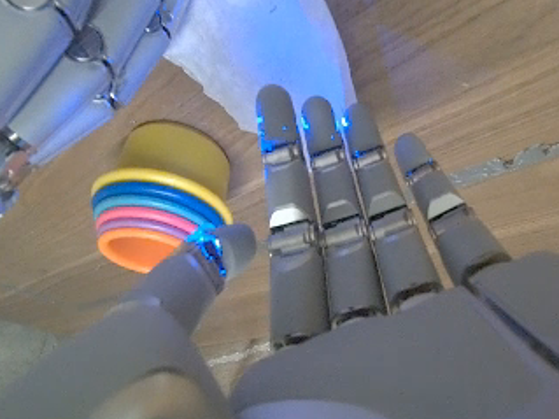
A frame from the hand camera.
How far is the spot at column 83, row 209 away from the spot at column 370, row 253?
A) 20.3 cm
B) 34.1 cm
B)
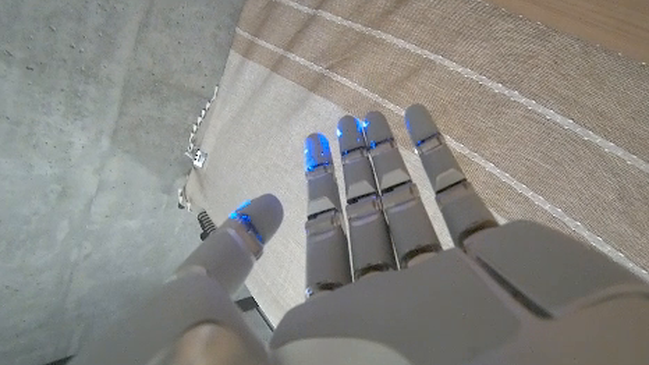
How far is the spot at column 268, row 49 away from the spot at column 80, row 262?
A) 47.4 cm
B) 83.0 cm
B)
